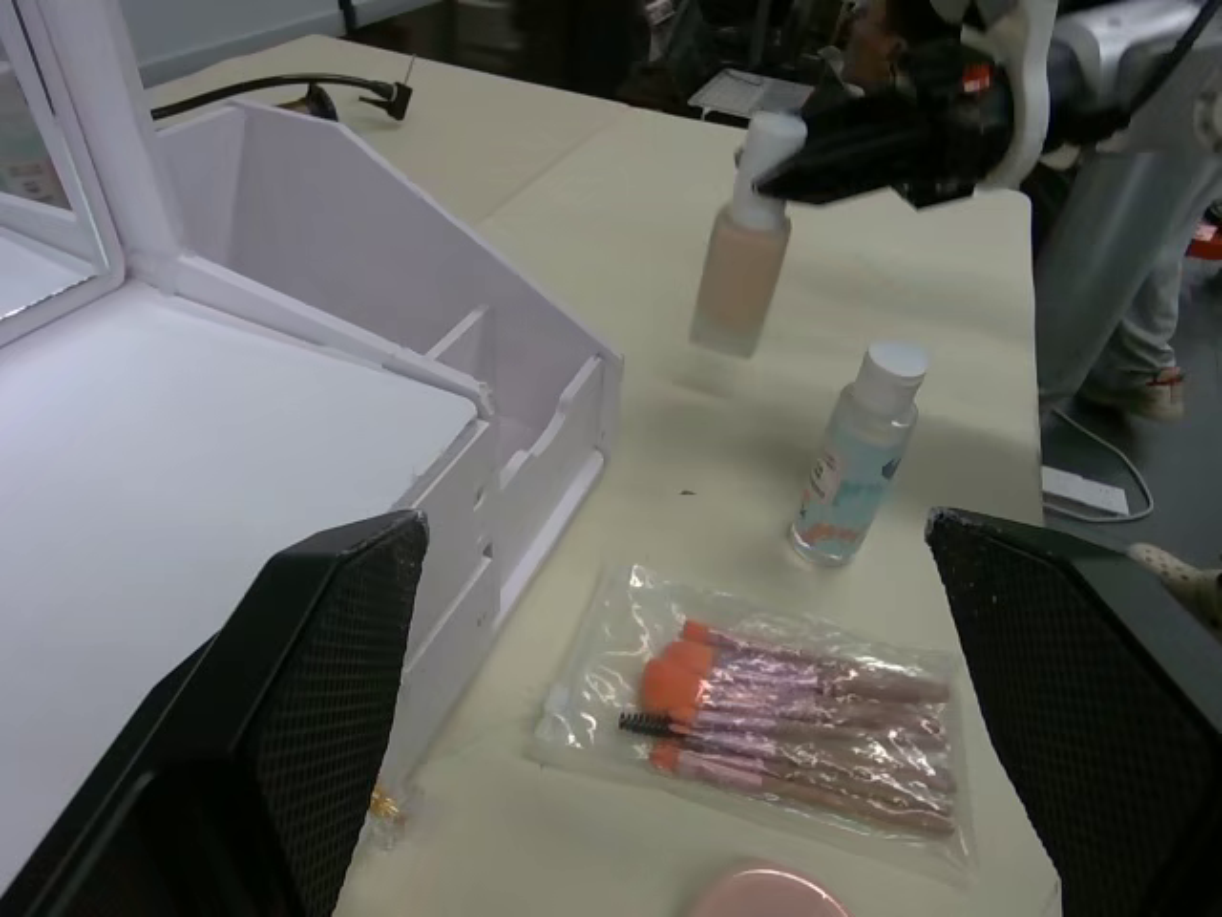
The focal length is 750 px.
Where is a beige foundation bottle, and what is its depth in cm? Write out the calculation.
Pixel: (749, 239)
Edges: (721, 350), (780, 114)
Size in the image = √((780 - 721)² + (350 - 114)²) = 243 px
True size ≈ 11.1 cm
Distance = focal length · true size / size in the image = 750 · 11.1 / 243 = 34.3 cm
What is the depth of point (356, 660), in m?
0.076
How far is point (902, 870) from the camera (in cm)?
23.3
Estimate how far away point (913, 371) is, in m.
0.271
